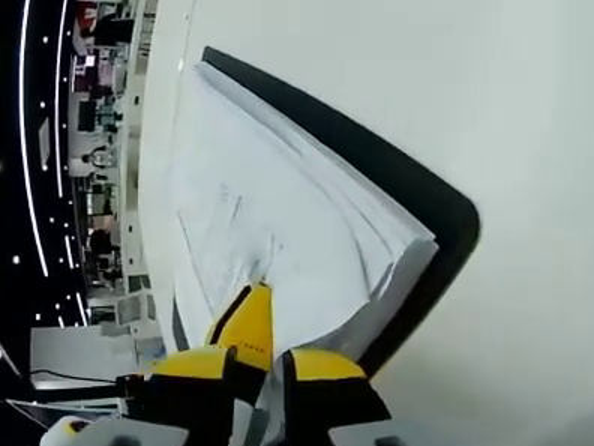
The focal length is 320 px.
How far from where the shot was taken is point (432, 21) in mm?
84

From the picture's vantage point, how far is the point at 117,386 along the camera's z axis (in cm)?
58.1

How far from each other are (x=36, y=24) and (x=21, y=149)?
267.0 cm

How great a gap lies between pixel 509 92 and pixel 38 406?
2.412ft

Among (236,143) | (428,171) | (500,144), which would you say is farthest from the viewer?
(236,143)

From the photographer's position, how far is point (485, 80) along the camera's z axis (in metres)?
0.074

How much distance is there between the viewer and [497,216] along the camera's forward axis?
7.7cm

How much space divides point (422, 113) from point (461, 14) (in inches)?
1.48

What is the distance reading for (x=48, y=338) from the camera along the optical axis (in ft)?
11.823

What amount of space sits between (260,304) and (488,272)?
0.377 feet

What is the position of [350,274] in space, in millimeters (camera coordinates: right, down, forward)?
(19, 18, 110)

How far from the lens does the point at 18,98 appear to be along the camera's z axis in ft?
10.335

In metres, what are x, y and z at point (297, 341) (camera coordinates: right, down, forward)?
(0.001, 0.051, 0.131)

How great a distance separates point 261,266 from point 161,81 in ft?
1.874

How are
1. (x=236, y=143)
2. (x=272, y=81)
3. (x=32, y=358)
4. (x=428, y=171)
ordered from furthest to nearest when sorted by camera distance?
(x=32, y=358)
(x=236, y=143)
(x=272, y=81)
(x=428, y=171)

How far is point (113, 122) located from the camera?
16.186 feet

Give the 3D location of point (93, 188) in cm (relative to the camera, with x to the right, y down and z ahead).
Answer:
(-379.1, -63.4, 504.8)

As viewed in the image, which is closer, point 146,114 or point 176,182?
point 176,182

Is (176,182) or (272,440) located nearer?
(272,440)

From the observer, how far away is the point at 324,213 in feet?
0.402

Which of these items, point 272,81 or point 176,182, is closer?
point 272,81

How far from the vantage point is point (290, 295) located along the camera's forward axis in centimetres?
14.4

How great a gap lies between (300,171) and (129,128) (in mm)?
2458
